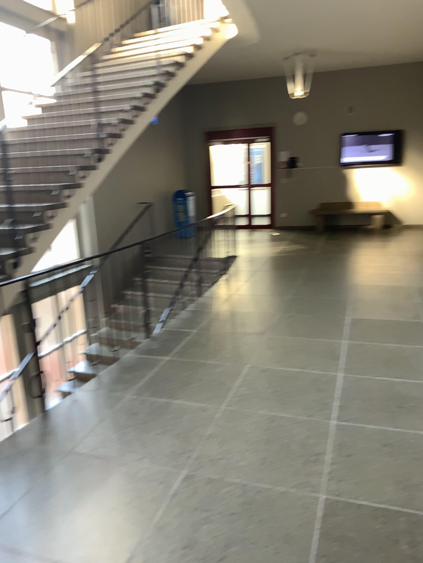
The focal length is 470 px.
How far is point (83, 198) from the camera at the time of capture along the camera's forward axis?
15.4ft

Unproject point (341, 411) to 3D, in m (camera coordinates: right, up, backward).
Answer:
(0.80, -0.82, -2.91)

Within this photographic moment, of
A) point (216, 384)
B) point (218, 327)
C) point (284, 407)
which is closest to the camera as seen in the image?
point (284, 407)

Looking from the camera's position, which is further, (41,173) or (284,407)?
(41,173)

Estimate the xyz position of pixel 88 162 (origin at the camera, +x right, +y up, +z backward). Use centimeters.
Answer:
(-125, 118, -473)

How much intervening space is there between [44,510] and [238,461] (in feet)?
3.17

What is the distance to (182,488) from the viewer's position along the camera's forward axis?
7.48 ft

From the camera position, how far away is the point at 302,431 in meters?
2.72

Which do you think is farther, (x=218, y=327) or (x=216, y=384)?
(x=218, y=327)

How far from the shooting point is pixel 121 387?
11.1ft

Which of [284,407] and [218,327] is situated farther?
[218,327]

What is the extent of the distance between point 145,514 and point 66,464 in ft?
2.06

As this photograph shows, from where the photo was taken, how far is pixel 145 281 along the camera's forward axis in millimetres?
4684

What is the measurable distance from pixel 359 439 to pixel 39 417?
1953 millimetres

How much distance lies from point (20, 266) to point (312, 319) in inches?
108

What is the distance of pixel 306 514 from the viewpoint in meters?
2.07

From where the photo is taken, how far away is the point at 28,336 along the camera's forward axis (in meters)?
2.99

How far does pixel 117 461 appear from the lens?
251 cm

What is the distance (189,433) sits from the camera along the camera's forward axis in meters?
2.75

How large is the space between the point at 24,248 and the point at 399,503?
317 cm

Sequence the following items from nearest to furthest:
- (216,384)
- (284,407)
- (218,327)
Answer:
(284,407), (216,384), (218,327)

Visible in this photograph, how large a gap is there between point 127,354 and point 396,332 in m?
2.39

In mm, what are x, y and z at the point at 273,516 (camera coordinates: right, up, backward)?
(268, -1046, -2066)
